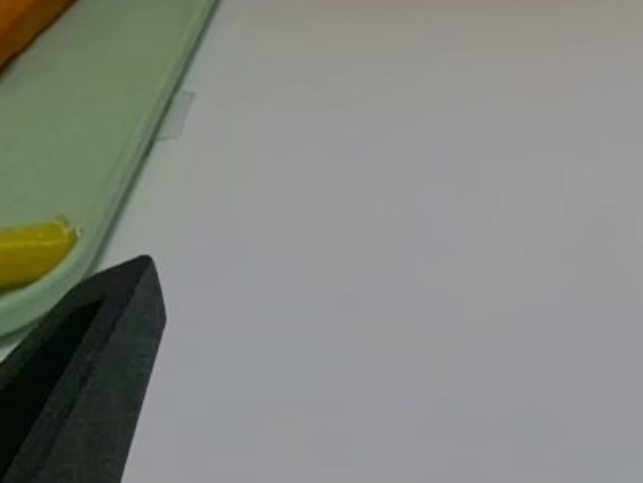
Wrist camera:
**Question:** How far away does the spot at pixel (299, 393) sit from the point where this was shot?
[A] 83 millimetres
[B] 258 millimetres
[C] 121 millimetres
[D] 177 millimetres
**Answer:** [B] 258 millimetres

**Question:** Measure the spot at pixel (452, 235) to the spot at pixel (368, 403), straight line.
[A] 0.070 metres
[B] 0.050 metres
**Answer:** [A] 0.070 metres

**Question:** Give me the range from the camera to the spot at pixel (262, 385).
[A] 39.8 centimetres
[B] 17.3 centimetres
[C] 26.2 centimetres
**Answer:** [C] 26.2 centimetres

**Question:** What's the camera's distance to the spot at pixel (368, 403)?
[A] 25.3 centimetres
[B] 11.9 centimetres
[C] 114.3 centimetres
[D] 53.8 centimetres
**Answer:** [A] 25.3 centimetres

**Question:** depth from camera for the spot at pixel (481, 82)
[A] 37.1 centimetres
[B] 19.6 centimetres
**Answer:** [A] 37.1 centimetres

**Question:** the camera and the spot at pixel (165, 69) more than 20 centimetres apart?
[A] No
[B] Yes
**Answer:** [B] Yes

